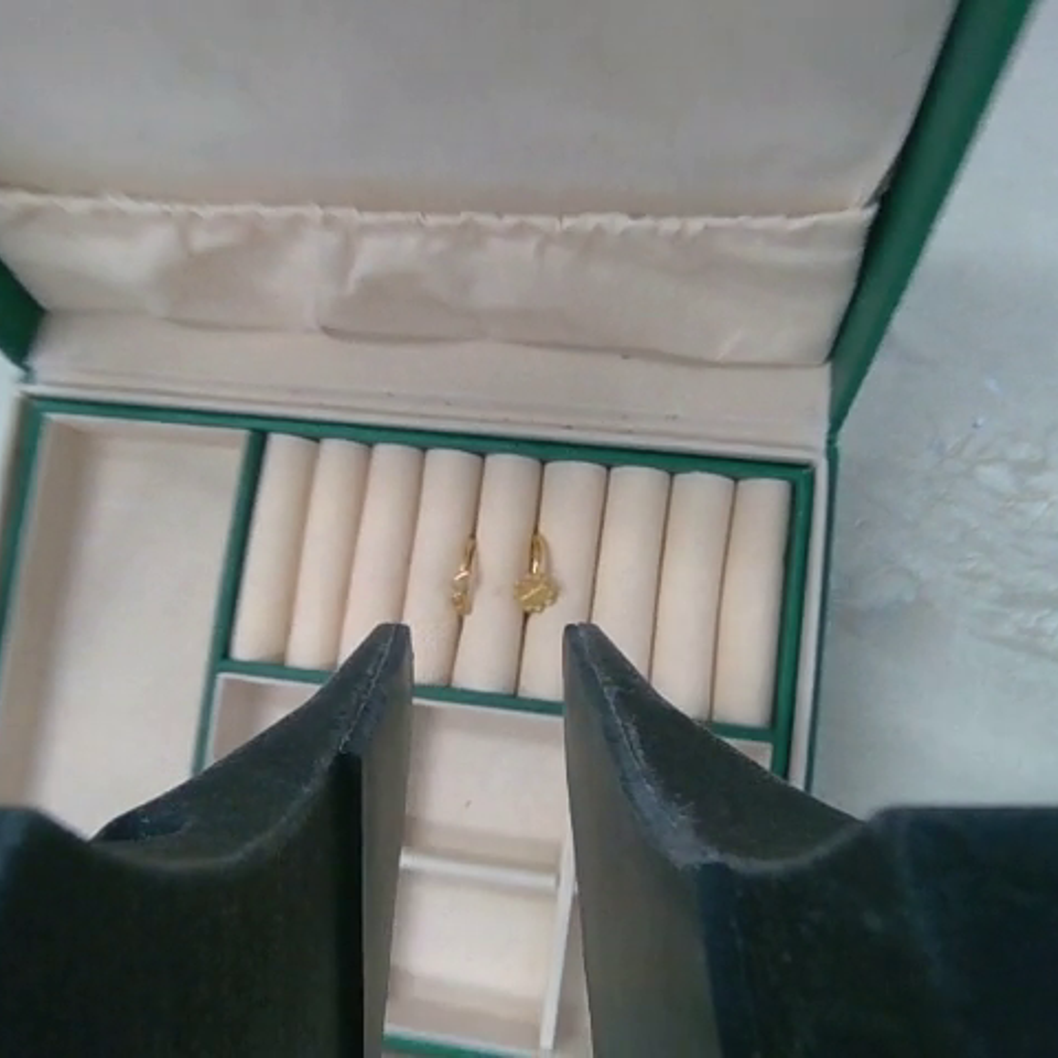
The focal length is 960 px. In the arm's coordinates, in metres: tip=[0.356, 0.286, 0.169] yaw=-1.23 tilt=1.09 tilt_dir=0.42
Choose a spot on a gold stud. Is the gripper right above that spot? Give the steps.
Gold stud: pixel (538, 594)
Going straight down, the gripper lands at: (568, 684)
Gap right in the image ~ -0.002 m
Gap up in the image ~ 0.021 m
Image right, in the arm's axes = (cos(yaw), sin(yaw)) = (cos(-1.23), sin(-1.23)) = (0.334, -0.942)
Image up, in the arm's axes = (-sin(yaw), cos(yaw)) = (0.942, 0.334)
Move = gap right * image right + gap up * image up = -0.002 * (0.334, -0.942) + 0.021 * (0.942, 0.334) = (0.019, 0.009) m
Target = tip + move = (0.356, 0.286) + (0.019, 0.009) = (0.375, 0.295) m
Distance to move = sqrt(0.019**2 + 0.009**2) = 0.021 m
Lined up (within 0.02 m)? 0.021 >= 0.02, so no
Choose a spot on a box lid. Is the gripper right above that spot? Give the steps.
Box lid: pixel (644, 177)
Going straight down, the gripper lands at: (568, 684)
Gap right in the image ~ 0.027 m
Gap up in the image ~ 0.095 m
Image right, in the arm's axes = (cos(yaw), sin(yaw)) = (cos(-1.23), sin(-1.23)) = (0.334, -0.942)
Image up, in the arm's axes = (-sin(yaw), cos(yaw)) = (0.942, 0.334)
Move = gap right * image right + gap up * image up = 0.027 * (0.334, -0.942) + 0.095 * (0.942, 0.334) = (0.099, 0.006) m
Target = tip + move = (0.356, 0.286) + (0.099, 0.006) = (0.455, 0.292) m
Distance to move = sqrt(0.099**2 + 0.006**2) = 0.099 m
Lined up (within 0.02 m)? 0.099 >= 0.02, so no
